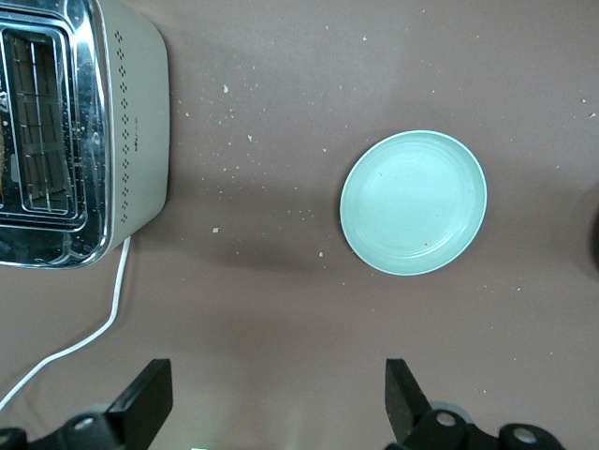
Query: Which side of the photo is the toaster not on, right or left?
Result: Right
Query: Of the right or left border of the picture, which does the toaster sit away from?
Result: Right
